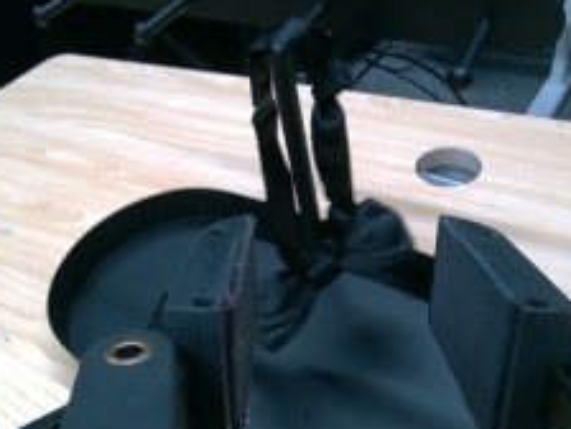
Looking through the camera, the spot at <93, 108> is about 60.6 centimetres away.
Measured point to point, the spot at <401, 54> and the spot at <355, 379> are 174.0 centimetres apart.
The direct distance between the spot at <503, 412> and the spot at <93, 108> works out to 59.7 centimetres.
